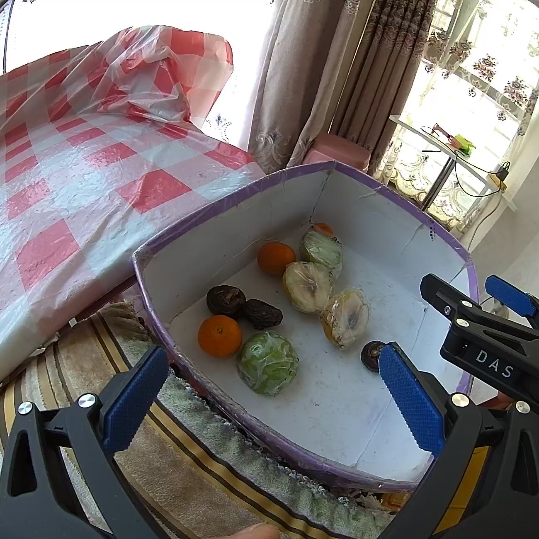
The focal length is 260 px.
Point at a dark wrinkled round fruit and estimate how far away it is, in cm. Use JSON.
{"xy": [262, 315], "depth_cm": 24.3}
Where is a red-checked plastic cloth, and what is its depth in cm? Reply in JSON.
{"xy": [78, 154], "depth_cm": 22.7}
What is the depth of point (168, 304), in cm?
22.6
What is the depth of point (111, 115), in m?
0.322
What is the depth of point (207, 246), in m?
0.228
